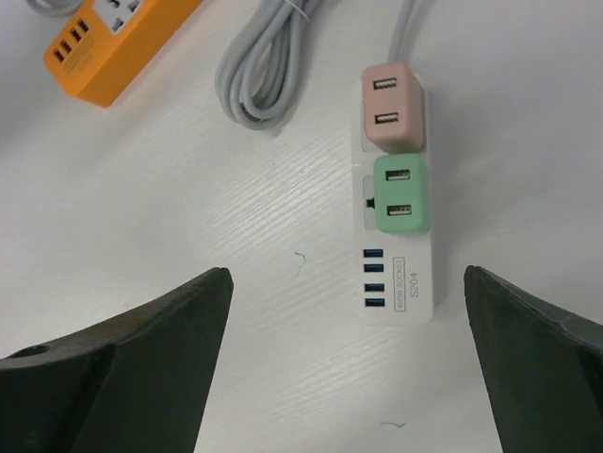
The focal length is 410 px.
Please say distance from gripper finger tip until the white power strip near (399, 301). (in mm) Return JSON.

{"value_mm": 113}

Is the plug near (391, 85) leftward or rightward of the gripper? Return JSON.

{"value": "right"}

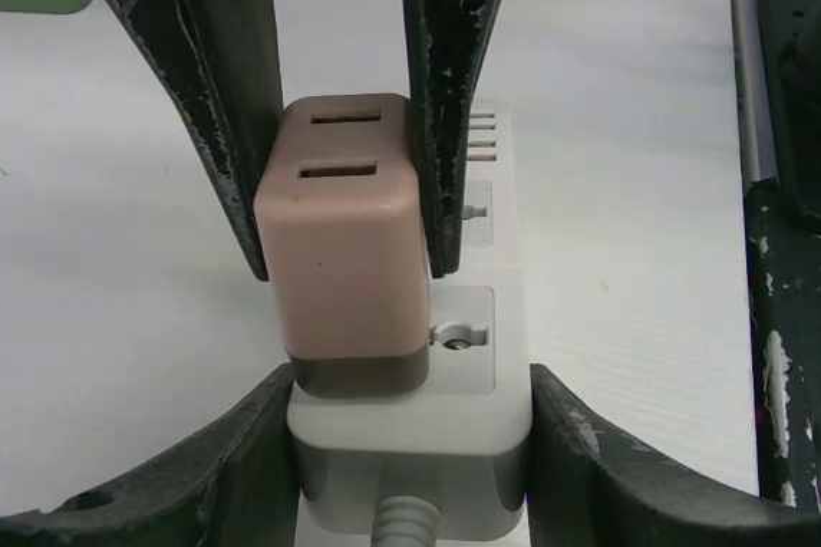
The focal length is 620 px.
Please say distance from gripper finger tip until the white power strip near (428, 444). (in mm) Return JSON.

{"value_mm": 38}

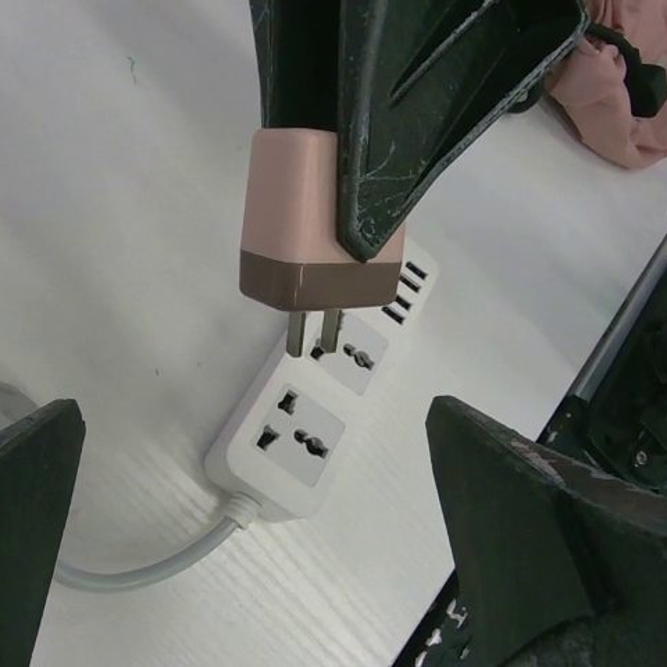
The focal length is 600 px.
Please say distance from gripper finger tip until the white power strip near (275, 455). (in mm) Return JSON.

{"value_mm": 109}

